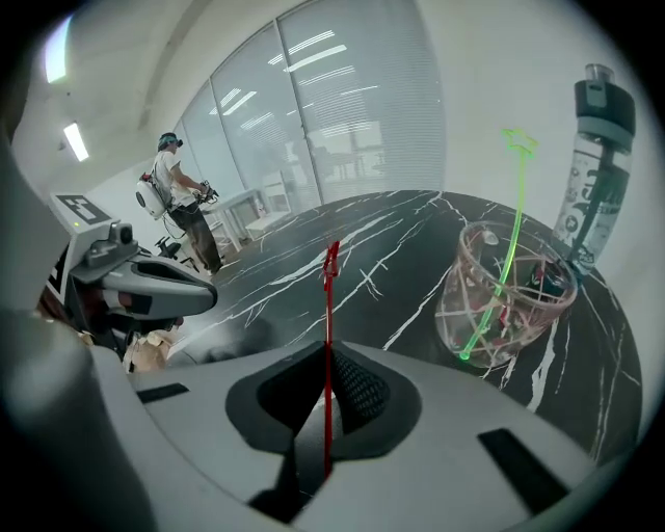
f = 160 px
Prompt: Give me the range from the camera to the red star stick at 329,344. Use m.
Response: 0.105 m

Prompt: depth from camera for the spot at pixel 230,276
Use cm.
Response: 28.3 cm

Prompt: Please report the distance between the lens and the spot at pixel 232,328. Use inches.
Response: 7.1 in

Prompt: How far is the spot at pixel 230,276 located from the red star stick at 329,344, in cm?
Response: 27.1 cm

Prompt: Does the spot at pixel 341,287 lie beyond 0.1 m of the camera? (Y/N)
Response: Y

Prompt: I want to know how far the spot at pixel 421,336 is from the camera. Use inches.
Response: 5.0 in

